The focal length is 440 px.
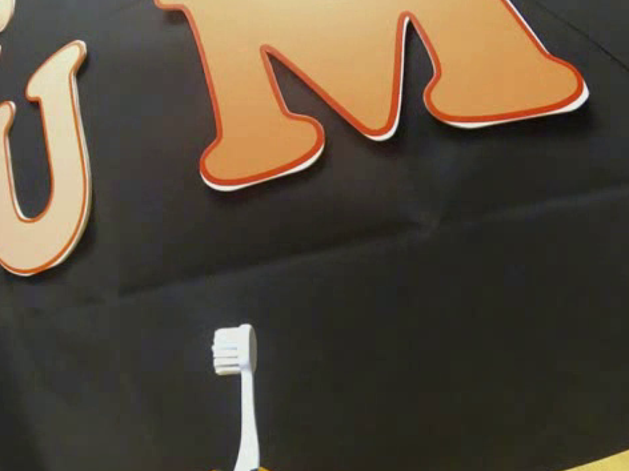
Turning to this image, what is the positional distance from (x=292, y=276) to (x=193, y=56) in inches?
10.28

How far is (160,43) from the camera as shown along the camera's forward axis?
1.284ft

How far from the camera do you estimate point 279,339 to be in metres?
0.371

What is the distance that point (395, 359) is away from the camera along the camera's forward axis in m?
0.345

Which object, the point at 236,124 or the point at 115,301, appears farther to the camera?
the point at 115,301

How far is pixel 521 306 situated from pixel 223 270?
26.5cm

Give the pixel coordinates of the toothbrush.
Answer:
(243, 423)

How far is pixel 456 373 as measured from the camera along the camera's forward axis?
1.087ft

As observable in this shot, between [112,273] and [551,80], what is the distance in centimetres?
48.1

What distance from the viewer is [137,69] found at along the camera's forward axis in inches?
15.77

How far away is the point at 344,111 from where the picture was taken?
0.344 meters

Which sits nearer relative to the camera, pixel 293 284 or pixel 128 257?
pixel 293 284

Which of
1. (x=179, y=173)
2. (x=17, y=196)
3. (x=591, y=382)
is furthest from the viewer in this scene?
(x=17, y=196)

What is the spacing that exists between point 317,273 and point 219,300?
101 millimetres

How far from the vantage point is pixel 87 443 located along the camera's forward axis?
1.464 ft

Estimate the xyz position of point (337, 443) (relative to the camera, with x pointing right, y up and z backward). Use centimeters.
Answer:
(3.0, -21.8, -35.8)

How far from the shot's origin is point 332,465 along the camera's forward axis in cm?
35.9

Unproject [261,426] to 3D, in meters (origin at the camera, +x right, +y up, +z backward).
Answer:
(-0.046, -0.210, -0.376)
